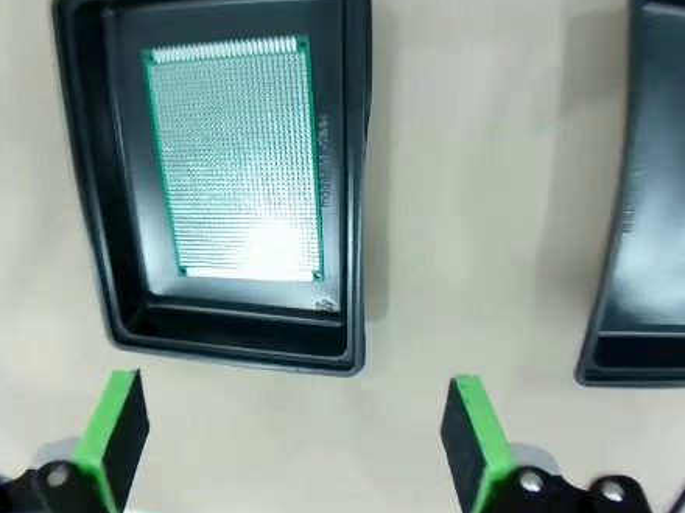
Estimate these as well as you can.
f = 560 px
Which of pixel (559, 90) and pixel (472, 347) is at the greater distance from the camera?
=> Pixel (472, 347).
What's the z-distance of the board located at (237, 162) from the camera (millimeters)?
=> Roughly 260 millimetres.
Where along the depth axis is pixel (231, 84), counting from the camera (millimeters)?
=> Roughly 243 millimetres.
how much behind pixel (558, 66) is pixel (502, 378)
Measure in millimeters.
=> Roughly 74 millimetres.
